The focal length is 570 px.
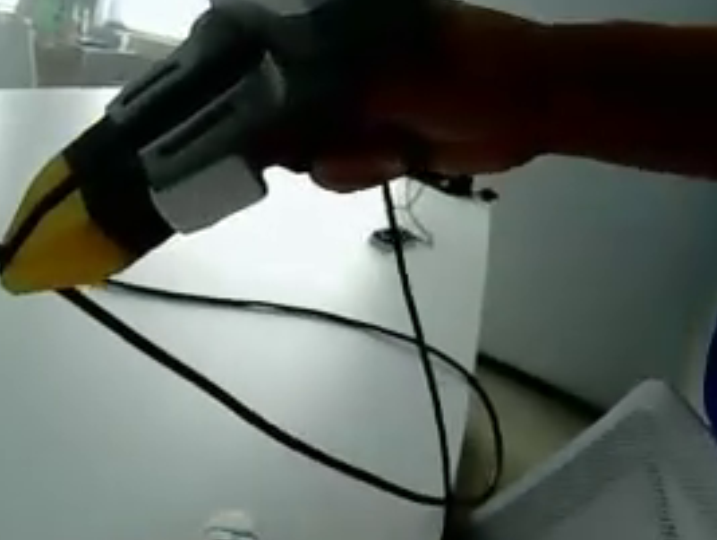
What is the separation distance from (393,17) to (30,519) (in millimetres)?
282

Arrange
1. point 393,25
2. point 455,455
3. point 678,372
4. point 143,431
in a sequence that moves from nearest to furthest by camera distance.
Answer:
point 393,25 < point 143,431 < point 455,455 < point 678,372

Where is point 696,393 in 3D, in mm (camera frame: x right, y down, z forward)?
(1418, 459, 1993)

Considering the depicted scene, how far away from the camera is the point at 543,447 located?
2134 millimetres

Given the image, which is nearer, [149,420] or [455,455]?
[149,420]

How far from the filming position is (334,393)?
46.9cm

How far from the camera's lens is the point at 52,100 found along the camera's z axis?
119.6cm

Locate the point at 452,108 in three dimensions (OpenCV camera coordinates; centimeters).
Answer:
(3.2, -5.2, 18.1)

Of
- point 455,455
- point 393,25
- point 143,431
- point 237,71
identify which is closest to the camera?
point 393,25

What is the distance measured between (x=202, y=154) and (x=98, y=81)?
263.0 cm

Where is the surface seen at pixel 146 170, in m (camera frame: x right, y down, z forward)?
(-0.066, -0.032, 0.169)

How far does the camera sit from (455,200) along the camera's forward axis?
165.1 centimetres

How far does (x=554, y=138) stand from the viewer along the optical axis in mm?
206

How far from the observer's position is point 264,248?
2.379 feet

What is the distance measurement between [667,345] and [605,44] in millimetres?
2508

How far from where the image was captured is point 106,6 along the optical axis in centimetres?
269.1

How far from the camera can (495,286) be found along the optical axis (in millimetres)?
2488

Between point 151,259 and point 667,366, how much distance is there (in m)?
2.440

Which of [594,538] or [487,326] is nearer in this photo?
[594,538]

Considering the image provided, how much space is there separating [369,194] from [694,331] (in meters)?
1.833

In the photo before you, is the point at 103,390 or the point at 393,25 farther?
the point at 103,390

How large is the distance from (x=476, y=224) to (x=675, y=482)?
1.173 metres

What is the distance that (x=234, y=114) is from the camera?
0.167 m
